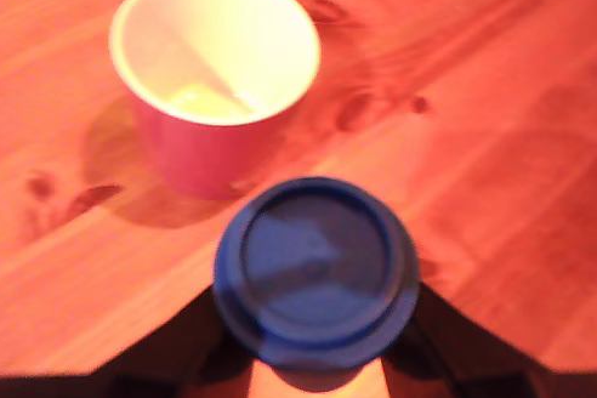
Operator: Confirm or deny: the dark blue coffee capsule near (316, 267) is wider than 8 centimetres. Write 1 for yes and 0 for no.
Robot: 0
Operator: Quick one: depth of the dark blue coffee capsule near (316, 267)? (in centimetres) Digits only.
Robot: 9.4
